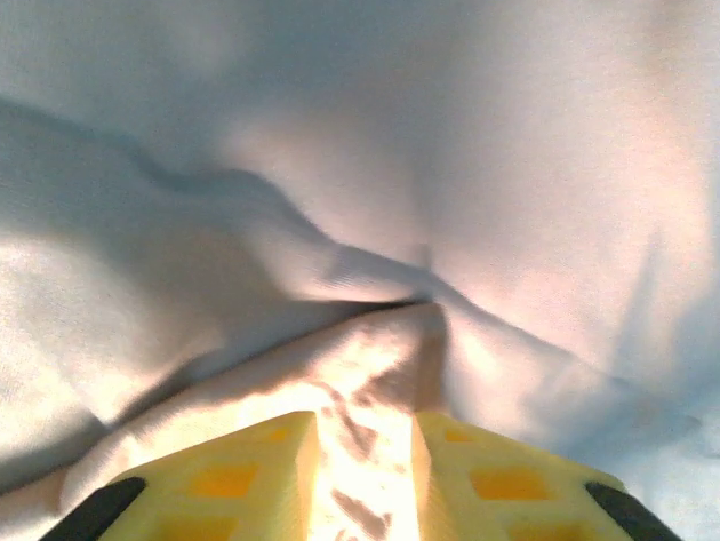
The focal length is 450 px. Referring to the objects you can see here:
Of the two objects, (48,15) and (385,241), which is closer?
(48,15)

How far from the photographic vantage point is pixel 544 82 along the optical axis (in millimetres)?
89

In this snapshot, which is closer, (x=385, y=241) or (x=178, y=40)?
(x=178, y=40)

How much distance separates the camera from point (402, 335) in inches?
4.15

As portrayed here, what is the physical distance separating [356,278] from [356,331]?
12 millimetres

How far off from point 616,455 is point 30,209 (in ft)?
0.742

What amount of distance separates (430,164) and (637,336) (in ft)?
0.353

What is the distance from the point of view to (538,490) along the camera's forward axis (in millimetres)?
64

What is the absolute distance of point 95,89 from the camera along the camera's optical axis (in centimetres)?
6.7

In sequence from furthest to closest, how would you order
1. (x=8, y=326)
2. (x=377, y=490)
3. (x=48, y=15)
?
(x=377, y=490)
(x=8, y=326)
(x=48, y=15)

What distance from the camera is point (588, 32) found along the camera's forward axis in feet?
0.283

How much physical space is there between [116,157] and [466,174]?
0.220ft

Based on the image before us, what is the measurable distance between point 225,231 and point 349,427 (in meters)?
0.058

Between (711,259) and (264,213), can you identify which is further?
(711,259)

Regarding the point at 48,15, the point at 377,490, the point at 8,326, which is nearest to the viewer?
the point at 48,15

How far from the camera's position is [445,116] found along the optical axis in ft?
0.284

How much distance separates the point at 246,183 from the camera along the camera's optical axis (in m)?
0.082

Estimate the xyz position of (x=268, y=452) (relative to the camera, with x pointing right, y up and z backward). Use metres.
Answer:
(-0.015, -0.029, -0.072)

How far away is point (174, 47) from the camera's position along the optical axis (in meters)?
0.067

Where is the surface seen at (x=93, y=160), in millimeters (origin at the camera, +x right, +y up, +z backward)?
(-44, 18, -72)

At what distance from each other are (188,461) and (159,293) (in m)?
0.034

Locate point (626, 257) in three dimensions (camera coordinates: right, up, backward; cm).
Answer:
(7.6, 0.4, -12.6)

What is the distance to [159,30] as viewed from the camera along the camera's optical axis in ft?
0.214
